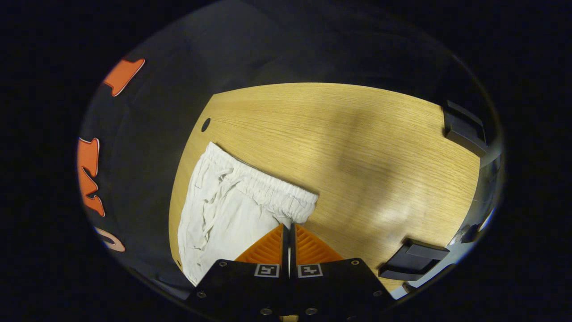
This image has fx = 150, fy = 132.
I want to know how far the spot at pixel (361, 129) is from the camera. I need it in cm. 14.5 cm
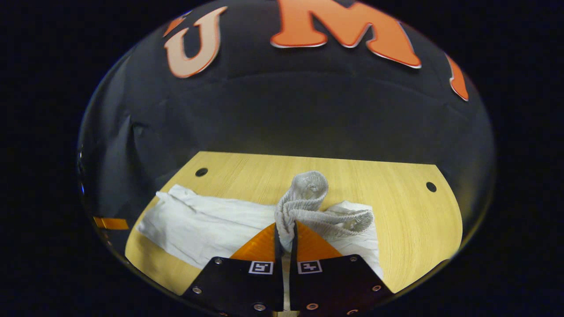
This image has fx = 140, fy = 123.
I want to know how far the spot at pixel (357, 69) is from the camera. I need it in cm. 24.6 cm
